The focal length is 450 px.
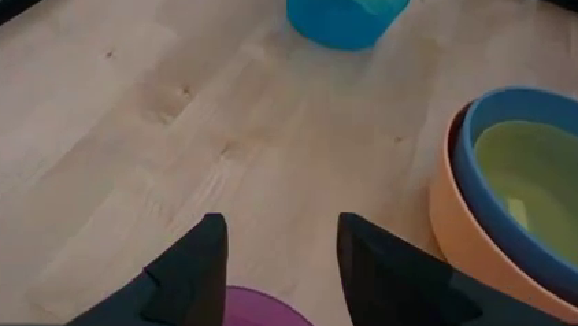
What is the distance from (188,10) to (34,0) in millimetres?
135

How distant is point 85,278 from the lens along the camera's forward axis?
24.3 centimetres

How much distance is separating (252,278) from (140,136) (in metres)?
0.130

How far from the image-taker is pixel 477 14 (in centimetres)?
53.4

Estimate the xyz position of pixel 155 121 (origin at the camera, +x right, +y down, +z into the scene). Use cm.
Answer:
(-10.0, -3.1, 32.3)

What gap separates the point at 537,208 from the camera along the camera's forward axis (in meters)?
0.343

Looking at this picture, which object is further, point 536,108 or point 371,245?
point 536,108

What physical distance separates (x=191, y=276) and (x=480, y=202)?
22.5 cm

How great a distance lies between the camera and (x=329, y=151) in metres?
0.347

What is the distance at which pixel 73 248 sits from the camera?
0.823 ft

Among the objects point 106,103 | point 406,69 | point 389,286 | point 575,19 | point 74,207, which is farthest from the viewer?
point 575,19

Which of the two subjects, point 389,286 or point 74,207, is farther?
point 74,207

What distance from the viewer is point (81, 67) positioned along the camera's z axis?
33.6cm

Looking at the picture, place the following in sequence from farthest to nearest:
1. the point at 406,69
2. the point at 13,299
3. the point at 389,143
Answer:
the point at 406,69
the point at 389,143
the point at 13,299

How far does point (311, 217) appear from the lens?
30.7cm

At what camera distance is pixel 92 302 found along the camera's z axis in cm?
23.6

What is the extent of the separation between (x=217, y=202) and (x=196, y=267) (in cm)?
22.3

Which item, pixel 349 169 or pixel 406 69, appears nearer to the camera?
pixel 349 169

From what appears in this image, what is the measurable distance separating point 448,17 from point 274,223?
0.354 meters

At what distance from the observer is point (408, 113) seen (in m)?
0.397

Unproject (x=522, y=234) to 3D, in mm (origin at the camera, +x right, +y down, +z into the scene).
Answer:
(121, 38, 245)

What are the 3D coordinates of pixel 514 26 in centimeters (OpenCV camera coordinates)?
(25.9, -15.8, 53.5)

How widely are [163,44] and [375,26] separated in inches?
7.87
